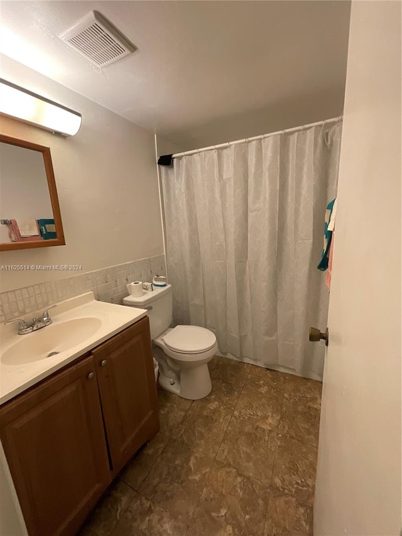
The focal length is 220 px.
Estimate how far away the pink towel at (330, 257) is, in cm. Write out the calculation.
Edge pixels: (333, 231), (329, 290)
True span ≈ 29.9 cm
Span in pixels = √((333 - 329)² + (290 - 231)²) = 59 px
Distance from the camera = focal length · true span / span in pixels = 220 · 29.9 / 59 = 111.5 cm
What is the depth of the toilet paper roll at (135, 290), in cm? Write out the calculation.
Edge pixels: (127, 289), (143, 289)
True span ≈ 12.0 cm
Span in pixels = 143 - 127 = 16 px
Distance from the camera = focal length · true span / span in pixels = 220 · 12.0 / 16 = 165.0 cm
